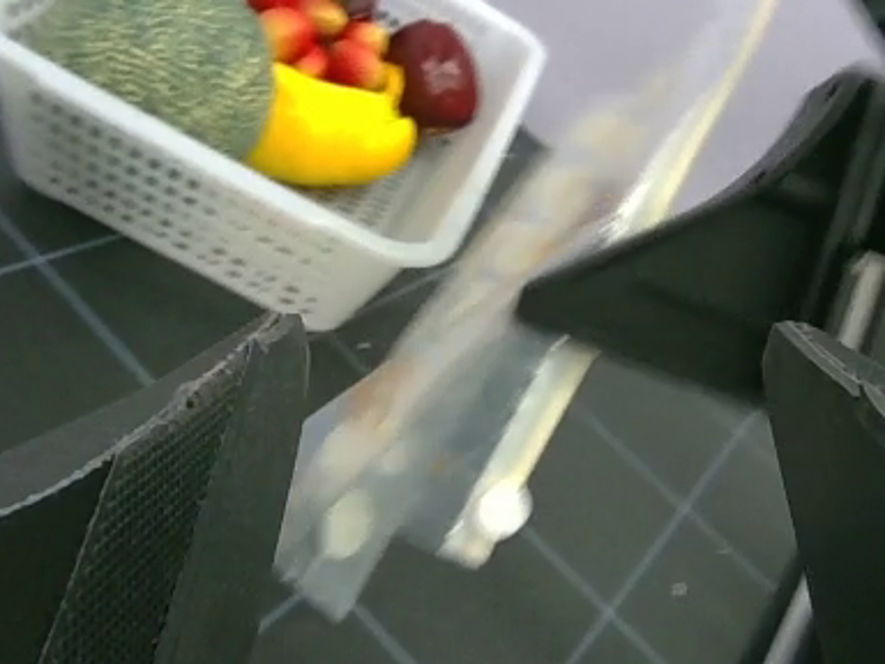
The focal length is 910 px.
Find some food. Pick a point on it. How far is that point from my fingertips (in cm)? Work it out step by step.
Where the fingertips would meet: at (537, 346), depth: about 14.9 cm
Food: at (441, 97), depth: about 64.8 cm
Forward = object depth - fingertip depth = 64.8 - 14.9 = 49.9 cm
Right of the fingertips: about -8.0 cm
Down from the fingertips: about -11.6 cm
Distance = sqrt(forward^2 + right^2 + down^2) = sqrt(49.9^2 + (-8.0)^2 + (-11.6)^2) = 51.9 cm
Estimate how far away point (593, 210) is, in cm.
26.7
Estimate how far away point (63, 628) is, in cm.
7.3
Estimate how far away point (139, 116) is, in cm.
40.4
